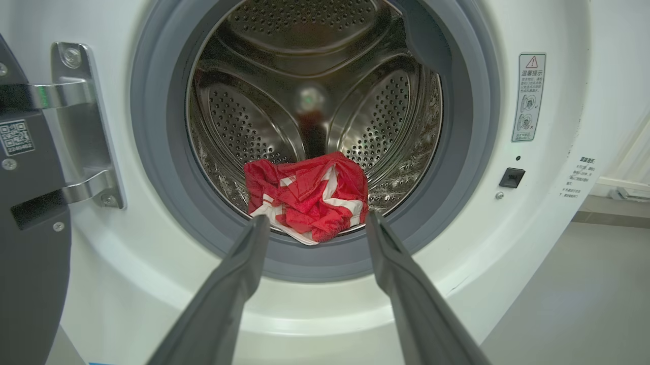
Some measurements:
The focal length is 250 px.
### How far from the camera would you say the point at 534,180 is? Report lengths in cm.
I'd say 24 centimeters.

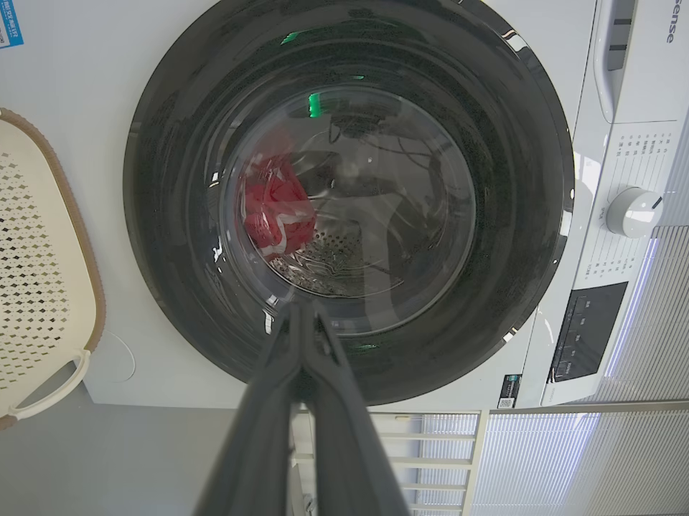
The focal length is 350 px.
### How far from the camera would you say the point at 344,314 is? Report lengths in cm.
I'd say 46 centimeters.

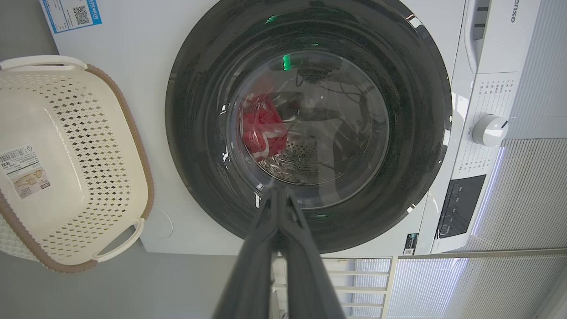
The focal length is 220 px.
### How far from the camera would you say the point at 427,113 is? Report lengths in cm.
I'd say 31 centimeters.

